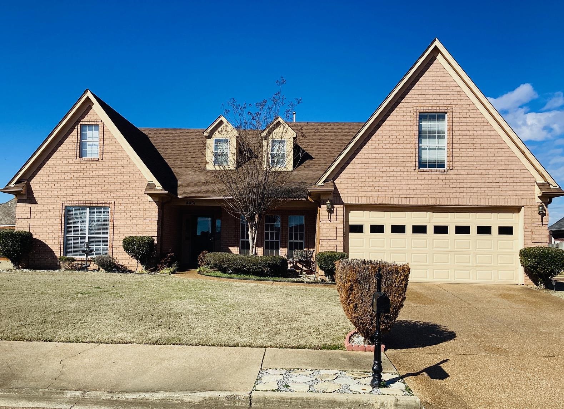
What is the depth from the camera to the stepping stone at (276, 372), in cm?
557.0
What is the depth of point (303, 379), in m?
5.309
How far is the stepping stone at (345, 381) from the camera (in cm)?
526.6
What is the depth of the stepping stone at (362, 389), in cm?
503.9
